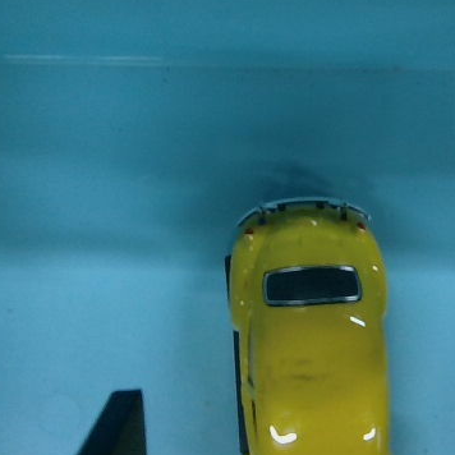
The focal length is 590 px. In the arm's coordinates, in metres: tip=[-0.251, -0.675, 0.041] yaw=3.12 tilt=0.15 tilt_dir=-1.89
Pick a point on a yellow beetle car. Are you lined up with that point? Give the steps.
Yellow beetle car: at (303, 263)
Where the gripper would land: (321, 404)
Offset right in the image: about -0.005 m
Offset up in the image: about 0.038 m
Image right, in the arm's axes = (cos(yaw), sin(yaw)) = (cos(3.12), sin(3.12)) = (-1.000, 0.022)
Image up, in the arm's axes = (-sin(yaw), cos(yaw)) = (-0.022, -1.000)
Move = offset right * image right + offset up * image up = -0.005 * (-1.000, 0.022) + 0.038 * (-0.022, -1.000) = (0.004, -0.038) m
New position = tip + move = (-0.251, -0.675) + (0.004, -0.038) = (-0.247, -0.713) m
Distance to move = sqrt(0.004^2 + (-0.038)^2) = 0.038 m
Lined up (within 0.02 m)? 0.038 >= 0.02, so no
